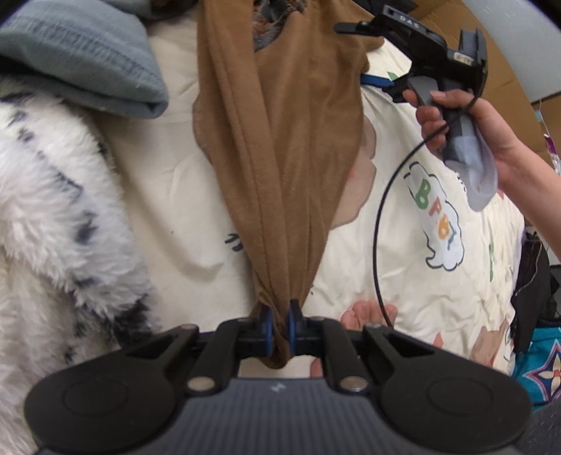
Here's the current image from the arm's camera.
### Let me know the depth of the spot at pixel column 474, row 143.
Maybe 19.0 cm.

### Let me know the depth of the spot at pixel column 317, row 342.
Maybe 9.8 cm.

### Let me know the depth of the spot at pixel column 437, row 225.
Maybe 30.6 cm.

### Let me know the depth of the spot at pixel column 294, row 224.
Maybe 18.7 cm.

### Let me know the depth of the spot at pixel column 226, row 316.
Maybe 17.0 cm.

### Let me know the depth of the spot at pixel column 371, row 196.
Maybe 25.1 cm.

